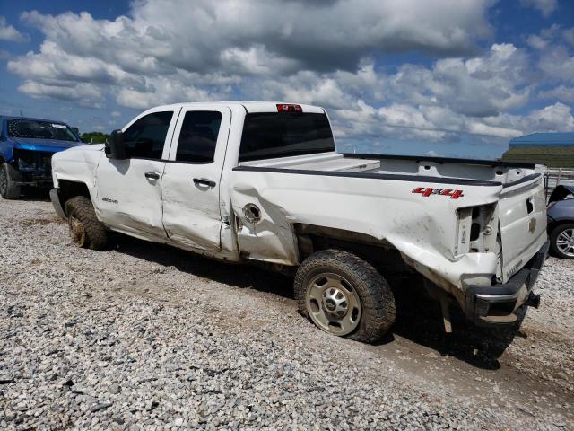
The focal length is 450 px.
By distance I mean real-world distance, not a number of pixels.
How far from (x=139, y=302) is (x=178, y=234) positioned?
841 millimetres

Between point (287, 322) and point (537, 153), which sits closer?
point (287, 322)

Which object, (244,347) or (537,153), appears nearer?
(244,347)

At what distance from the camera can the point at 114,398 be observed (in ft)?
9.34

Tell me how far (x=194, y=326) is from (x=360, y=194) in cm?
183

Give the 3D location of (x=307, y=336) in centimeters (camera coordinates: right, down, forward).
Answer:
(17, 103, 385)

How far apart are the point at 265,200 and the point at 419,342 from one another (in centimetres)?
184

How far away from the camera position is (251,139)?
453 centimetres

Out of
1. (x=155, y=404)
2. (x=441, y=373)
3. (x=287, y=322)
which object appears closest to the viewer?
(x=155, y=404)

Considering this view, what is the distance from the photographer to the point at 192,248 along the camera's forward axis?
4.85 meters

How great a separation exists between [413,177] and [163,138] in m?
2.89

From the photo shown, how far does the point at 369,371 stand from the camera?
337cm

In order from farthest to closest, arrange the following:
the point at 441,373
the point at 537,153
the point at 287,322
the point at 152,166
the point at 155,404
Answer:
the point at 537,153 → the point at 152,166 → the point at 287,322 → the point at 441,373 → the point at 155,404

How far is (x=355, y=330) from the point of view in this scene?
12.3 feet

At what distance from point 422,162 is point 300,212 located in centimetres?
222

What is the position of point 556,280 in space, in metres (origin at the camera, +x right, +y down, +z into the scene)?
(3.44, 0.83, 5.75)

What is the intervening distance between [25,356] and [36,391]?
1.61 feet

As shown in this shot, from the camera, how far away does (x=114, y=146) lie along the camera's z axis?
16.8 feet

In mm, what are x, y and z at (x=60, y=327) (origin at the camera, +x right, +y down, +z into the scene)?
(-1884, 929, 3746)

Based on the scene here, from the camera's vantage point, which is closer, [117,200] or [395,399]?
[395,399]

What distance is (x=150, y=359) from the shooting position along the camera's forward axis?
3311mm

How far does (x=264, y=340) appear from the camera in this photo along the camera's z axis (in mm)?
3719

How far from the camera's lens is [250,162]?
4.50 m
